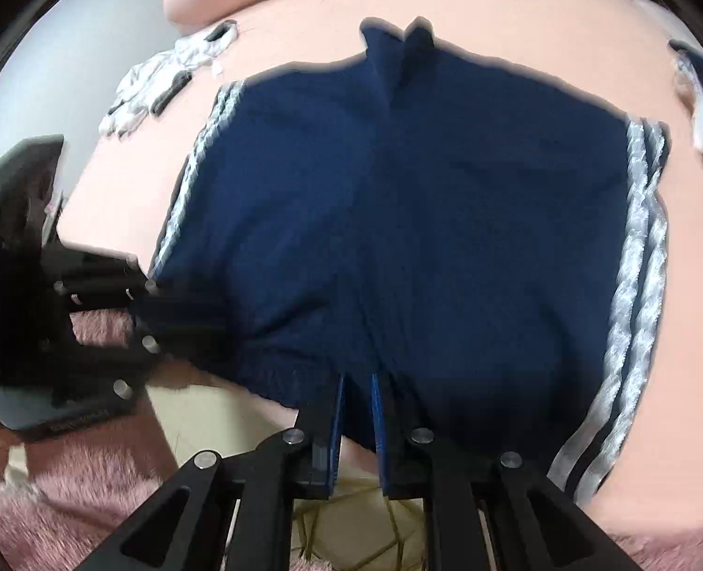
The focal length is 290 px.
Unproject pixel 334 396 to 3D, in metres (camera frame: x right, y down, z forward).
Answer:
(-0.006, 0.040, 0.099)

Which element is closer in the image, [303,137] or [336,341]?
[336,341]

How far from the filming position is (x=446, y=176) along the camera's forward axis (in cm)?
14.4

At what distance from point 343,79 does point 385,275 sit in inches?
6.77

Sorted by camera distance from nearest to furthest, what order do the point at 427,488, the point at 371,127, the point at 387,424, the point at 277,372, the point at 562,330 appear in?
the point at 427,488
the point at 387,424
the point at 562,330
the point at 277,372
the point at 371,127

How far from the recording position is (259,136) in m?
0.189

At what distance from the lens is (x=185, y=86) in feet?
1.394

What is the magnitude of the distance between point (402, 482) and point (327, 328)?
86mm

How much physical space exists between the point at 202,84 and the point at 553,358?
0.620m

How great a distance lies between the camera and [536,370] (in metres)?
0.109

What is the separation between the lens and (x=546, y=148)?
0.130 metres

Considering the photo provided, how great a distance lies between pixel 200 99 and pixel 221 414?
45.7 centimetres

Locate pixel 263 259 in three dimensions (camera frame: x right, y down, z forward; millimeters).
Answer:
(-49, -15, 156)

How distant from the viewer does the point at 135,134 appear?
460 millimetres

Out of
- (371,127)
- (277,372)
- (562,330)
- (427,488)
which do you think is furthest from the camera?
(371,127)

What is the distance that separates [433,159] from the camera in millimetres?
149

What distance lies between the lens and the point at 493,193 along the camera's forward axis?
13.5 centimetres

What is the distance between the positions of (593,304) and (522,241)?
0.164ft

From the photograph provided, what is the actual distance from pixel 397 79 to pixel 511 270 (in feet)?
0.523

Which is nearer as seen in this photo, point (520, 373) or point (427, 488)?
point (427, 488)

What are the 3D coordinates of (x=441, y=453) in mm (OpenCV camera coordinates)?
(24, 45, 66)

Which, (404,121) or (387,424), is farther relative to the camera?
(404,121)

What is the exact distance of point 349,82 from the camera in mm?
186
